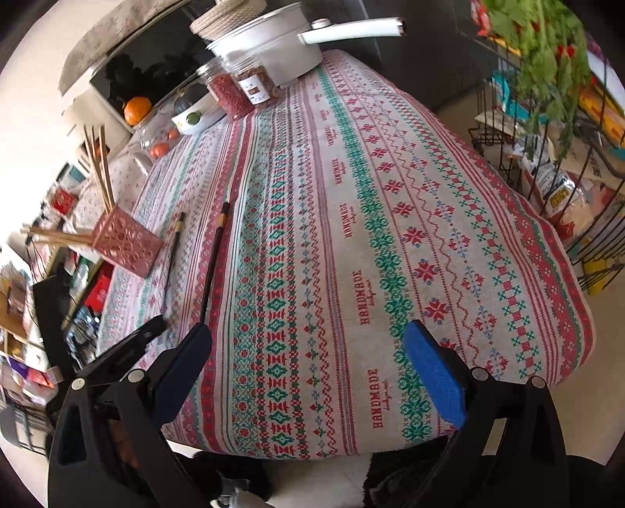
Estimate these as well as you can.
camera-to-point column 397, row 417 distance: 4.6 inches
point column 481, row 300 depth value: 5.1 inches
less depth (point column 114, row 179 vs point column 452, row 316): Point column 452, row 316
